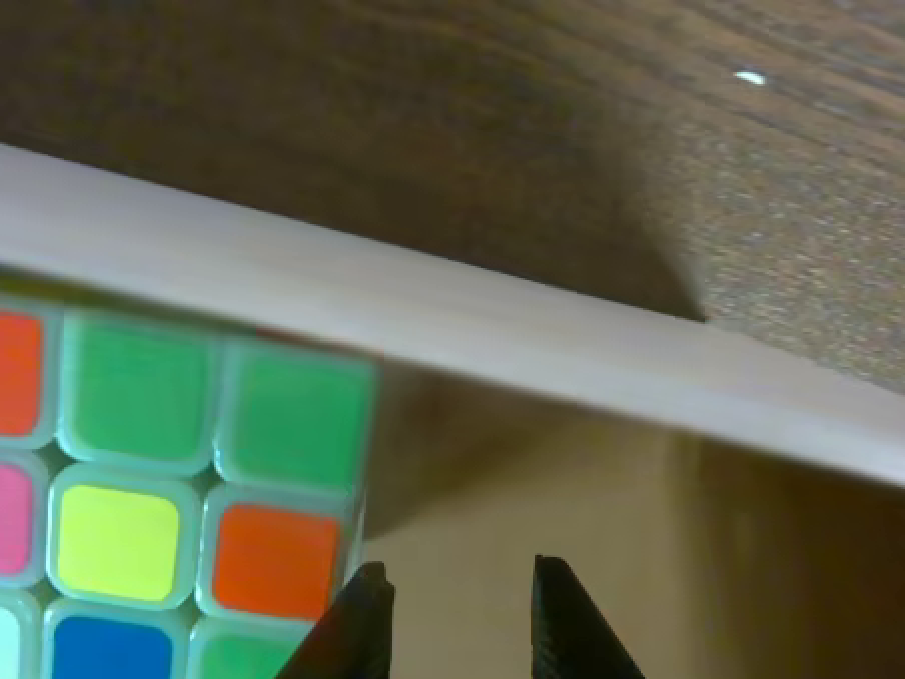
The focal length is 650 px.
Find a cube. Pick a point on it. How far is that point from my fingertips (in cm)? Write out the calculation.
Where the fingertips would meet: pixel (441, 596), depth ≈ 9.5 cm
Cube: pixel (125, 517), depth ≈ 10.0 cm
Forward = object depth - fingertip depth = 10.0 - 9.5 = 0.5 cm
Right of the fingertips ≈ -4.9 cm
Down from the fingertips ≈ -1.0 cm
Straight-line distance = √(forward² + right² + down²) = √(0.5² + (-4.9)² + (-1.0)²) = 5.0 cm
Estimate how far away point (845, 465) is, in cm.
14.8
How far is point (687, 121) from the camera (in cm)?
13.1
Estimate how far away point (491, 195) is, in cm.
13.2
